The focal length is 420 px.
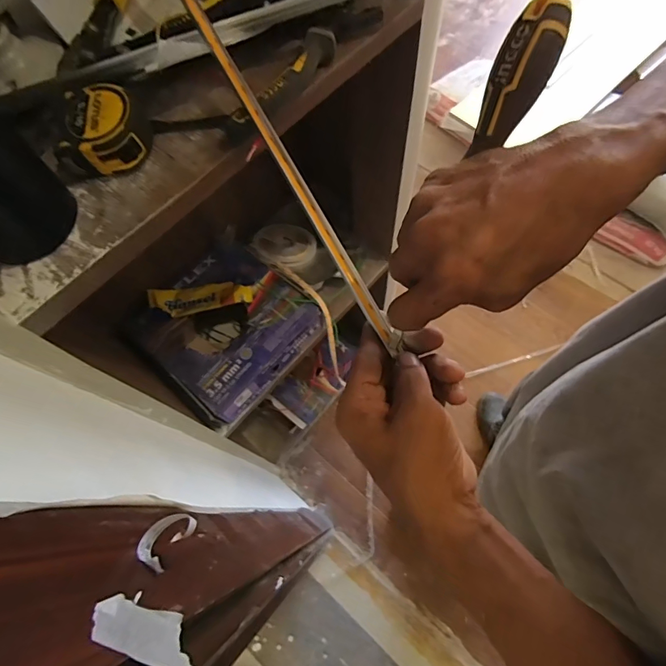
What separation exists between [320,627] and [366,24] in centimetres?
129.2

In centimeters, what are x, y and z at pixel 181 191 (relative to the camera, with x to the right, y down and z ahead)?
(-12.3, -11.5, 34.0)

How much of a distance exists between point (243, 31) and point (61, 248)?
0.237 m

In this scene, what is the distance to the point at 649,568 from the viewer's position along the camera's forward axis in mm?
245

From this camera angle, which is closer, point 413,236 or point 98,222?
point 413,236

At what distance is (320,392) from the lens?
48.09 inches

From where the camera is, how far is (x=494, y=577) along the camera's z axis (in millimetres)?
247

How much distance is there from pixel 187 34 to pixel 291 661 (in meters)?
1.317

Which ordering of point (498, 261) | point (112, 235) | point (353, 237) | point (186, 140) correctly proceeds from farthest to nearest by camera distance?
point (353, 237) → point (186, 140) → point (112, 235) → point (498, 261)

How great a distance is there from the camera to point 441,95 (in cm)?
165.9

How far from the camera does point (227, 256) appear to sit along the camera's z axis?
31.80 inches

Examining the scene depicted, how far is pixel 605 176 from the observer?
0.208 meters

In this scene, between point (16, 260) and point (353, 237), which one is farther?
point (353, 237)

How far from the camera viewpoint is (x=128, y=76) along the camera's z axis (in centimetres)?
36.9

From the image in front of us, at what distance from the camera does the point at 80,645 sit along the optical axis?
11.7 centimetres

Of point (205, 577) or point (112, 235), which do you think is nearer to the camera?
point (205, 577)

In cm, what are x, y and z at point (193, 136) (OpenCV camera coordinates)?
(-12.1, -17.1, 36.3)

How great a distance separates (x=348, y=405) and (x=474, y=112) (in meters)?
1.435

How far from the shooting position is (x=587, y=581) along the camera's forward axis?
334mm

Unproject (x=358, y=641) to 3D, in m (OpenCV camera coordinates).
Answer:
(0.066, 0.808, 1.095)

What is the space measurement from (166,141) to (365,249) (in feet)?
1.869

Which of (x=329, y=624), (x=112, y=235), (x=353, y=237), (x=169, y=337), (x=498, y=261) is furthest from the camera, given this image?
(x=329, y=624)

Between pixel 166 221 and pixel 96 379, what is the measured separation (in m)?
0.173
